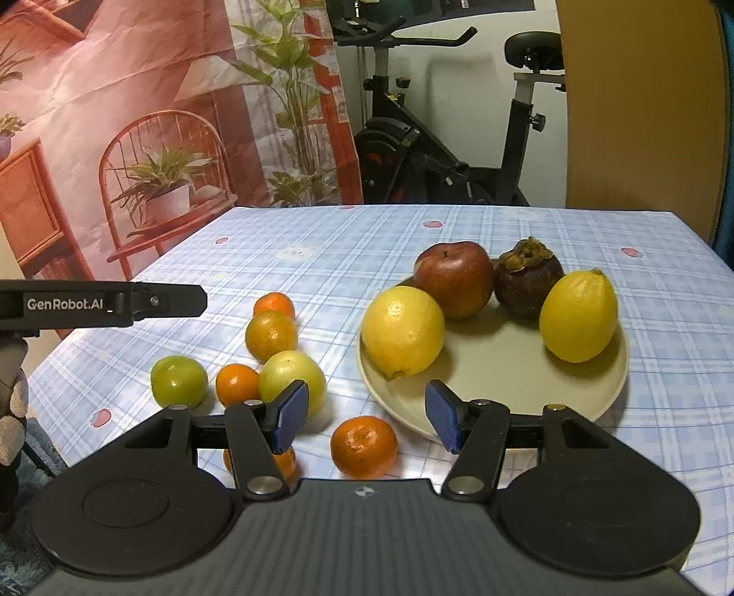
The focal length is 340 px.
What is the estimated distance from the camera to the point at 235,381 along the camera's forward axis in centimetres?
21.2

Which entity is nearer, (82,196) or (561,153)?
(82,196)

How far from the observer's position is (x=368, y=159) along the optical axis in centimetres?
130.6

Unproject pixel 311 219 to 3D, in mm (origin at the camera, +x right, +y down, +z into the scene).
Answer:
(-83, -129, 532)

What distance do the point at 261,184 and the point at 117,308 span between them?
3.364 feet

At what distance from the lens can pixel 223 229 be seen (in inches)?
23.43

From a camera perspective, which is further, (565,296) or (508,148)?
(508,148)

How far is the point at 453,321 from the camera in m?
0.262

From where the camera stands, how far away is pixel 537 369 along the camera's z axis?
20.4cm

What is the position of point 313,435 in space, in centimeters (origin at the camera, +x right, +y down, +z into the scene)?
(-3.2, 8.6, 20.3)

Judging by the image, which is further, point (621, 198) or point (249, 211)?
point (249, 211)

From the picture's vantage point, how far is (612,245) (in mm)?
322

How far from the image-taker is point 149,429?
0.067m

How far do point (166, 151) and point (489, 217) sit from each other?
2.872 feet

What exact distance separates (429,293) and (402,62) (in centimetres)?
145.7

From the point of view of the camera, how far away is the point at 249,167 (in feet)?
3.245

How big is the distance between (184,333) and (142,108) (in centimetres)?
79.6

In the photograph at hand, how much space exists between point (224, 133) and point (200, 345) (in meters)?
0.847

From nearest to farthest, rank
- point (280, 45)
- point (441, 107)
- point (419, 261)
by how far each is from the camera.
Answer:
point (419, 261) → point (280, 45) → point (441, 107)

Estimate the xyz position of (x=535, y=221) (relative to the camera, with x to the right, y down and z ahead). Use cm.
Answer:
(22.9, -10.5, 40.5)

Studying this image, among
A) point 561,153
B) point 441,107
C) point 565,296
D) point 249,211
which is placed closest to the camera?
point 565,296

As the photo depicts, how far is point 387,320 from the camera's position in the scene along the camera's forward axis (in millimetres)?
208

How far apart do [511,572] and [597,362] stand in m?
0.207
